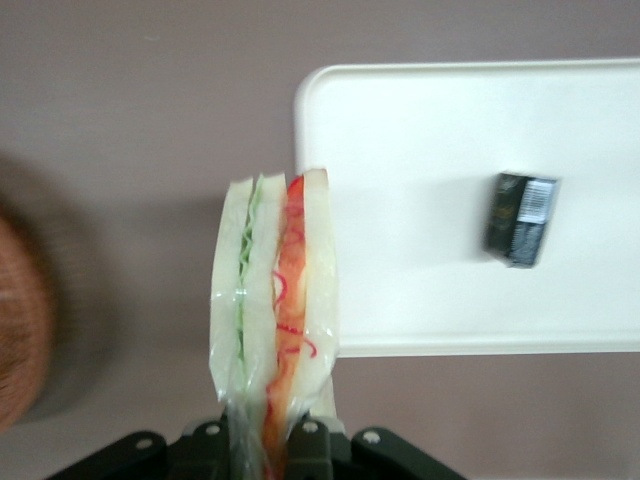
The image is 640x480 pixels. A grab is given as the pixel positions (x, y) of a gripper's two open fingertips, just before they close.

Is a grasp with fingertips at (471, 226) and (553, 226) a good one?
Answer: Yes

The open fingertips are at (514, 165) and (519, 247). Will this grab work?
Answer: No

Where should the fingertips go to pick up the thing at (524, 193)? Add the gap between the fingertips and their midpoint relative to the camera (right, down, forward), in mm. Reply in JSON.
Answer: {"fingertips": [[500, 265], [535, 169]], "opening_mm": 88, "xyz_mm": [170, -23, 338]}

